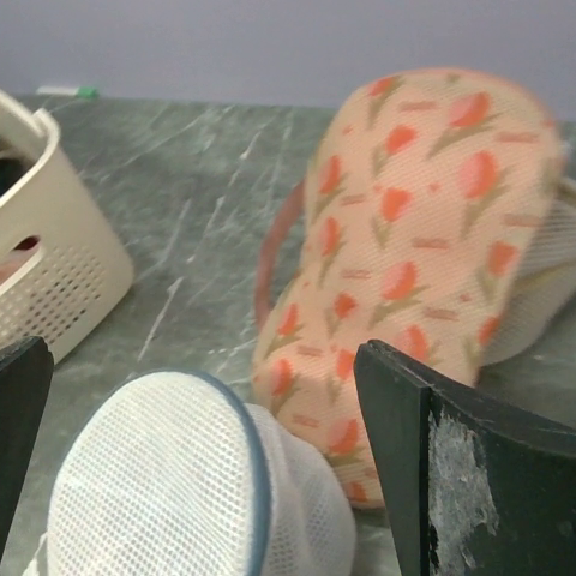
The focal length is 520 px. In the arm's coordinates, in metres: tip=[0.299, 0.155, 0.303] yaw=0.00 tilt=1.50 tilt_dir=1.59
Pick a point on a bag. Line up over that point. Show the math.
Bag: at (426, 195)
Spot straight below the gripper: (300, 502)
Offset right in the image ≈ 0.104 m
Offset up in the image ≈ 0.176 m
Image right, in the arm's axes = (cos(yaw), sin(yaw)) = (cos(0.00), sin(0.00)) = (1.000, 0.000)
Image up, in the arm's axes = (-sin(yaw), cos(yaw)) = (0.000, 1.000)
Move = offset right · image right + offset up · image up = 0.104 · (1.000, 0.000) + 0.176 · (0.000, 1.000) = (0.104, 0.176) m
New position = tip + move = (0.299, 0.155) + (0.104, 0.176) = (0.403, 0.331) m
Distance to move = √(0.104² + 0.176²) = 0.204 m
Lined up before the move (within 0.02 m)? 0.204 ≥ 0.02, so no
